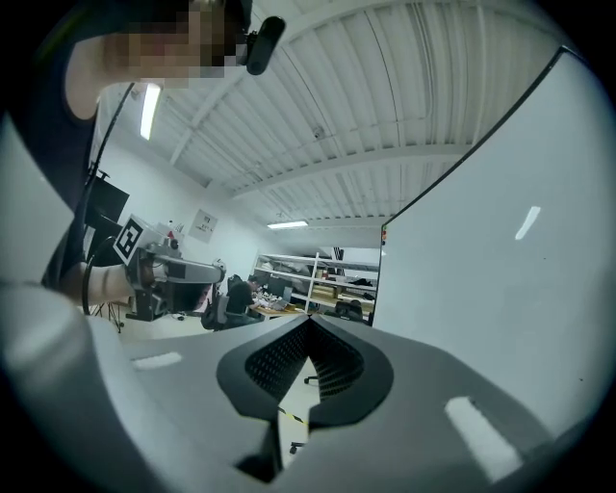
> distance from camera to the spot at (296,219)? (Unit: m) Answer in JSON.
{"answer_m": 3.64}
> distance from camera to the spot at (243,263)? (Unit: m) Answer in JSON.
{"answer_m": 3.40}
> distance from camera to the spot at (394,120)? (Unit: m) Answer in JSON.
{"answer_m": 1.05}
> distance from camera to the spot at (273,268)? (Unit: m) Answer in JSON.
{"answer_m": 3.97}
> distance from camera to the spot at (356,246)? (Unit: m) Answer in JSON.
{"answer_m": 3.39}
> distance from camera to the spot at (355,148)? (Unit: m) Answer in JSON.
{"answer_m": 1.52}
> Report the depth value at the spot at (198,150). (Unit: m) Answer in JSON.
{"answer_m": 1.85}
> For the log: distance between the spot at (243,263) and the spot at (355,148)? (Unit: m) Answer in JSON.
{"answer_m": 3.30}
